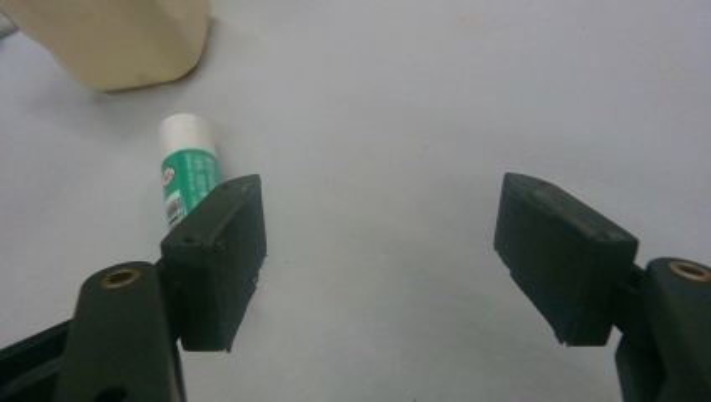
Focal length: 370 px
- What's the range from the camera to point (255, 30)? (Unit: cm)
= 24.3
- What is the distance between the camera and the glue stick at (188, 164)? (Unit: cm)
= 15.8
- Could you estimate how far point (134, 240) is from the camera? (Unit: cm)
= 17.2
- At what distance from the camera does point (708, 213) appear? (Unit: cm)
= 14.0
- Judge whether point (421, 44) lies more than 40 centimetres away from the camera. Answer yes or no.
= No
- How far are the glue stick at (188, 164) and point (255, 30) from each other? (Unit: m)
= 0.130
